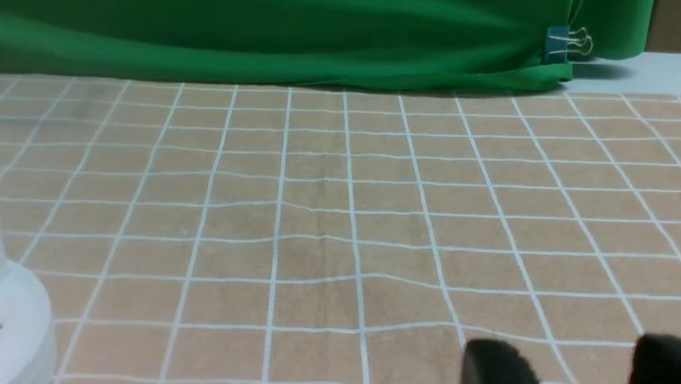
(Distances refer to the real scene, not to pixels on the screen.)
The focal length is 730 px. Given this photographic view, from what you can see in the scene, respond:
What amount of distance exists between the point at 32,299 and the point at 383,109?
14.60 inches

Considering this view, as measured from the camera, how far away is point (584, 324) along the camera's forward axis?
407mm

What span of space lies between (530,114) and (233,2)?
11.04 inches

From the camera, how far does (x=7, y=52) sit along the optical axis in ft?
2.155

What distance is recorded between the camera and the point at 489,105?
0.663 metres

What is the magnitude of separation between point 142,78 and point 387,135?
0.788ft

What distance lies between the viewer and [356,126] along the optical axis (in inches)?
24.06

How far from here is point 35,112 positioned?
603mm

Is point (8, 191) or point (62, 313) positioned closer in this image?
point (62, 313)

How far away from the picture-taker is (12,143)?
55.4 centimetres

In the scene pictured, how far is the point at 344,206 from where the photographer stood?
49.9 cm

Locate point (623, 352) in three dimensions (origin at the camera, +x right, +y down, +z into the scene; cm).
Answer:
(14.6, 8.3, 38.8)

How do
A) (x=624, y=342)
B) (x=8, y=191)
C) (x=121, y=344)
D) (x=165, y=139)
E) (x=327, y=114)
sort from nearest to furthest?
(x=121, y=344) < (x=624, y=342) < (x=8, y=191) < (x=165, y=139) < (x=327, y=114)

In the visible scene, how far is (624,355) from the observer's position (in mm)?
387

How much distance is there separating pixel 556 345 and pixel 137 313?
222mm

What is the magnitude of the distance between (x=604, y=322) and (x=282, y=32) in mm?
391

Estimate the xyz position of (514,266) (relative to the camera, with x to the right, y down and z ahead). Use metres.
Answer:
(0.105, 0.045, 0.449)

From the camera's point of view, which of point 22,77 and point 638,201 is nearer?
point 638,201

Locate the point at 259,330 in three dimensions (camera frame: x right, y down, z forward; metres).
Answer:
(-0.043, 0.073, 0.383)

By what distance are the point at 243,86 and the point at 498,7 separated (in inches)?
9.35

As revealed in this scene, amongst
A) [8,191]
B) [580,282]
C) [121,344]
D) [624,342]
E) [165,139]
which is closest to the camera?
[121,344]

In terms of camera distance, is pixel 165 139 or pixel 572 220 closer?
pixel 572 220

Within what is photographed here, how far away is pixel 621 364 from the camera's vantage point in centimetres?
38.1
